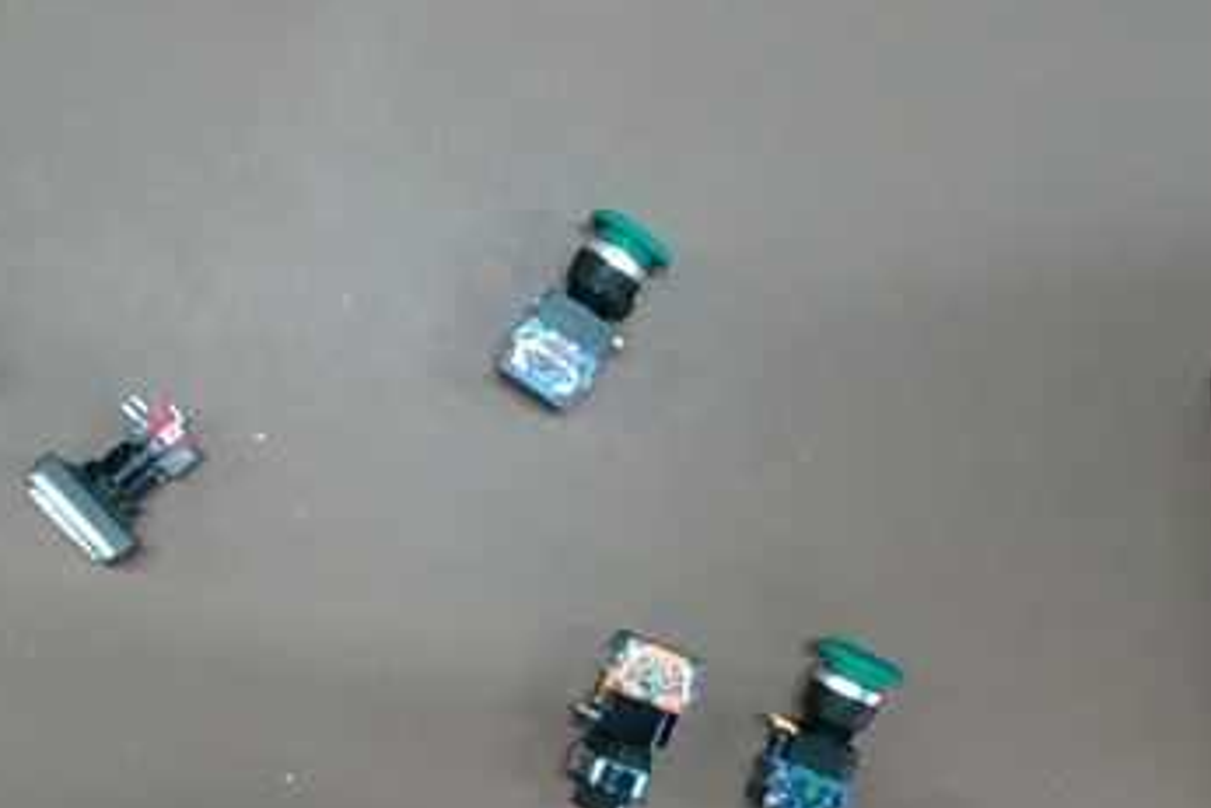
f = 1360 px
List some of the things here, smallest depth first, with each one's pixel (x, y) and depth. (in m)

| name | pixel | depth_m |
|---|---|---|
| small toy robot | [96, 505] | 0.541 |
| small toy robot | [561, 341] | 0.548 |

